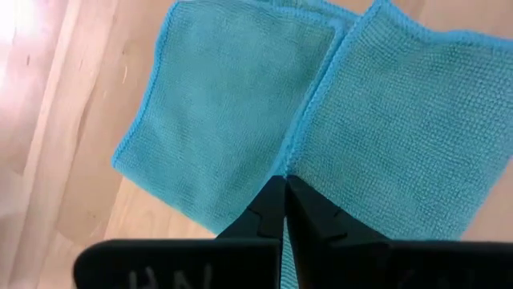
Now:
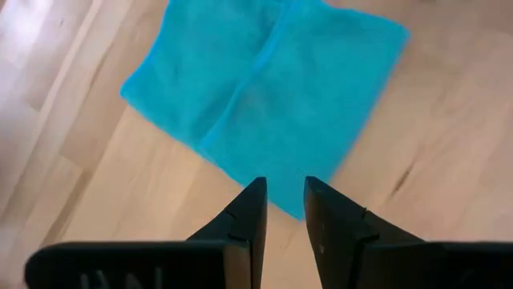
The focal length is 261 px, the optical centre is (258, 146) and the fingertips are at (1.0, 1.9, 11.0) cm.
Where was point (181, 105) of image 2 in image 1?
[194, 176]
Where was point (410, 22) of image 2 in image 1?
out of view
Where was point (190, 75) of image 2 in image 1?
[202, 134]
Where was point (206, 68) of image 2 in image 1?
[223, 124]
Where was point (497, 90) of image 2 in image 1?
out of view
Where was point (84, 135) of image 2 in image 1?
[79, 207]
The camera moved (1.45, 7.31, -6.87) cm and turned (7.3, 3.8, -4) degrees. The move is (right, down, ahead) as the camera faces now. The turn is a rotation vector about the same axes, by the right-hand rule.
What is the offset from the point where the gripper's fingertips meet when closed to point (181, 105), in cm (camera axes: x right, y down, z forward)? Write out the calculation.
Same point in image 1: (194, 176)
Lens distortion: small
Without the rotation = (194, 176) rotated by (-7.3, -3.8, 4) degrees = (170, 206)
Disparity in y = 206 - 105 = 101 px
Pixels from centre = 206 - 146 = 60 px
Depth = (focal length * move down - pixels from centre * move ahead) / disparity = (261 * 7.31 - 60 * (-6.87)) / 101 = (1907.91 - (-412.2)) / 101 = 2320.11 / 101 = 23.0 cm
Right of the camera = (x - centre x) * depth / focal length = (181 - 258) * 23.0 / 261 = -6.8 cm
Down from the camera = (y - centre y) * depth / focal length = (105 - 146) * 23.0 / 261 = -3.6 cm
From the fingertips = (right, down, depth) - fingertips = (-6.8, -3.6, 23.0) - (1.0, 1.9, 11.0) = (-7.8, -5.5, 12.0) cm
If I closed now, would that point be between the fingertips? no
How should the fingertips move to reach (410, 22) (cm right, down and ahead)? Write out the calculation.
Same point in image 1: out of view, so can't triangulate
Estimated depth ~ 19.8 cm
Right of the camera ~ 11.7 cm
Down from the camera ~ -9.6 cm
From the fingertips = (right, down, depth) - fingertips = (11.7, -9.6, 19.8) - (1.0, 1.9, 11.0) = (10.7, -11.5, 8.8) cm
If I closed now, would that point be between the fingertips? no
